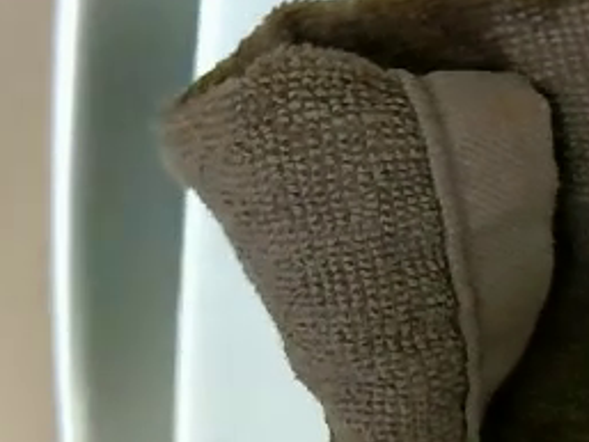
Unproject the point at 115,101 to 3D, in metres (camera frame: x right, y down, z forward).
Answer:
(-0.035, -0.023, 0.157)

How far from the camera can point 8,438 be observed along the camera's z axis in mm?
231

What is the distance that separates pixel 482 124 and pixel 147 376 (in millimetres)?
109

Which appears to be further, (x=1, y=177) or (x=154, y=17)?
(x=1, y=177)

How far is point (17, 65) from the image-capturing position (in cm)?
19.0

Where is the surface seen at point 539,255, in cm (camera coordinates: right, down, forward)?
(3.5, 0.5, 11.7)

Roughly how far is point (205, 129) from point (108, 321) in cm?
7.8

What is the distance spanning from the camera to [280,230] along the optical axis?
10.7 centimetres

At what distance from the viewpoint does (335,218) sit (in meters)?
0.10

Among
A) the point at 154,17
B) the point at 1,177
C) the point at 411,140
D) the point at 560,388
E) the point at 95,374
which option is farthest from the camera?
the point at 1,177

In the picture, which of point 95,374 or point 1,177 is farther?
point 1,177

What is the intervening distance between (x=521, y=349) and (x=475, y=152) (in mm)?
33

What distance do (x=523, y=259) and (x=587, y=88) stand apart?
0.03m

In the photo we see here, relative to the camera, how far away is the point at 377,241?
0.345ft

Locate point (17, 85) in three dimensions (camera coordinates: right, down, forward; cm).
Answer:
(-6.7, -3.2, 19.1)

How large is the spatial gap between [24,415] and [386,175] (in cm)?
16.1

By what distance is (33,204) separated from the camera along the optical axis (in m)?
0.20

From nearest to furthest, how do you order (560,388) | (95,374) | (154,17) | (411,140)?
(411,140) < (560,388) < (154,17) < (95,374)

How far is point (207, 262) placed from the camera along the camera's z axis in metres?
0.18

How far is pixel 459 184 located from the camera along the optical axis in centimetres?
10.4

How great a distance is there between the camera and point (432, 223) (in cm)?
10.4

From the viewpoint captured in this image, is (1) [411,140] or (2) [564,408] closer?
(1) [411,140]
